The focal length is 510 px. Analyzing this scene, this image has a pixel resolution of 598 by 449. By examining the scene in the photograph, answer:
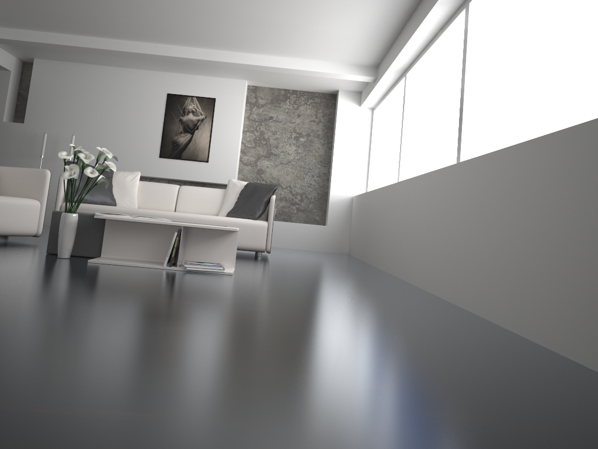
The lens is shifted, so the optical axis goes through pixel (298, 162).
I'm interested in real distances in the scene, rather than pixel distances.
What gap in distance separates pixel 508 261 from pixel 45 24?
603cm

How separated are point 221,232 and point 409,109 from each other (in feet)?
9.80

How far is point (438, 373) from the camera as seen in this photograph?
1.50 metres

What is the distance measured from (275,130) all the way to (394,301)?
547cm

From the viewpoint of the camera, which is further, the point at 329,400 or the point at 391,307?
the point at 391,307

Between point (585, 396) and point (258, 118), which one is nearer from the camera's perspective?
point (585, 396)

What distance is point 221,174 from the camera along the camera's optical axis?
780 cm

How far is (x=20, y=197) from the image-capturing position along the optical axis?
4695 mm

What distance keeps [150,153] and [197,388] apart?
6943mm

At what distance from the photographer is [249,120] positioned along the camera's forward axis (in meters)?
8.19

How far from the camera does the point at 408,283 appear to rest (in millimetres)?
4080

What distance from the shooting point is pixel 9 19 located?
6240 mm

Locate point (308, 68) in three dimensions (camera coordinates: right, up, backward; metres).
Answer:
(0.13, 1.22, -6.67)

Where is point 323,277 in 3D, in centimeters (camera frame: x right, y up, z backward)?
(19, -88, -395)

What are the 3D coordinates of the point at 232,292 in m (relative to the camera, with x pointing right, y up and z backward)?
(-0.35, -0.68, -2.71)

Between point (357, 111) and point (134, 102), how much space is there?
11.3 feet

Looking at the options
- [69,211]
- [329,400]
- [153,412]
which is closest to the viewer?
[153,412]

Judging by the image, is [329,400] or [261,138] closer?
[329,400]

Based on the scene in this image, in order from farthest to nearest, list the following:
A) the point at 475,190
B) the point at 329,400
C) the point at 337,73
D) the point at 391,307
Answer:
the point at 337,73
the point at 475,190
the point at 391,307
the point at 329,400

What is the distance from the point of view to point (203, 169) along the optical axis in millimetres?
7796

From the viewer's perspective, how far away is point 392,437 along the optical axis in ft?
3.29

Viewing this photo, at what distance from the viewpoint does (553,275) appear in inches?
80.0

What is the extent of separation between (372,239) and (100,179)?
3.28 meters
